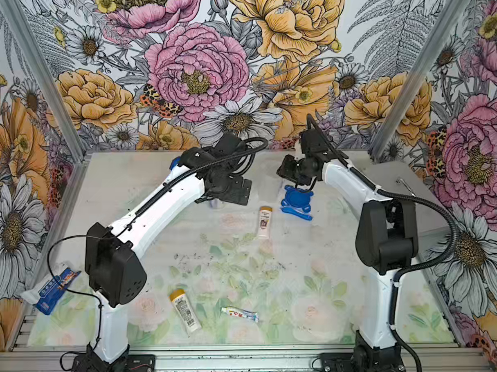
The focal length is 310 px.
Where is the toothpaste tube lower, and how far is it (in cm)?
(240, 312), 83.3 cm
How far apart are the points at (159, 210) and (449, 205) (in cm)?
84.8
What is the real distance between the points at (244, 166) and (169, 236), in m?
0.42
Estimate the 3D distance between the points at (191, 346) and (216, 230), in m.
0.35
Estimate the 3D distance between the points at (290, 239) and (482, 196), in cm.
50.4
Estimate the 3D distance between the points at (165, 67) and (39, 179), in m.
0.54
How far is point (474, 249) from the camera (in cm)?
81.2
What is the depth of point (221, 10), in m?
0.87
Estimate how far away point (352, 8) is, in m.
0.87
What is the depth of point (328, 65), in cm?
99.5
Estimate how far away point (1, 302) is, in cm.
81.9
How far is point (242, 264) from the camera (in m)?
0.94
